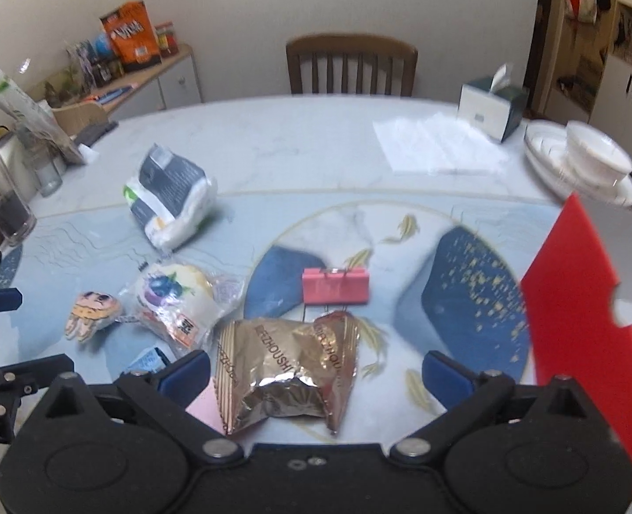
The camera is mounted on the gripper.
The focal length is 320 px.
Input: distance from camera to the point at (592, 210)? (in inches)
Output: Approximately 7.4 in.
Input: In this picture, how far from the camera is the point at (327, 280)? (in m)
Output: It's 0.246 m away.
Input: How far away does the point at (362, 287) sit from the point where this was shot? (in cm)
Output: Maybe 24.7 cm.
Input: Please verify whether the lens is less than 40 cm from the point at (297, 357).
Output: yes
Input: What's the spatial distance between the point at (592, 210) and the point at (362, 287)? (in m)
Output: ~0.201 m
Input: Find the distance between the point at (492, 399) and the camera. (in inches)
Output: It's roughly 2.7 in from the lens.
